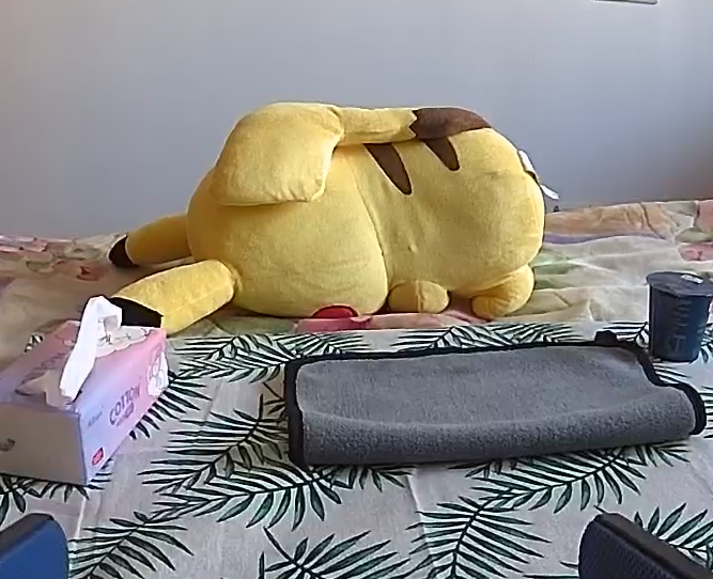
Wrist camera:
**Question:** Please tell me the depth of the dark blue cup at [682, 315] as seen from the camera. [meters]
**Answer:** I'd say 0.638 m.

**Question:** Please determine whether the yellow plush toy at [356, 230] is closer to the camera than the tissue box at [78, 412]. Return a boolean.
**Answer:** false

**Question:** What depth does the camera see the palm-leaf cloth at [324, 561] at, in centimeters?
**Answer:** The camera is 40.1 cm from the palm-leaf cloth at [324, 561].

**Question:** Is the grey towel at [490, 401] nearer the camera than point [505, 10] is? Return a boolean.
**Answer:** true

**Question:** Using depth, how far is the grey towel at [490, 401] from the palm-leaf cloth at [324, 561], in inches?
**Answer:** approx 8.1 in

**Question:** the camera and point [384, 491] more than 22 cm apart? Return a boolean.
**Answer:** true

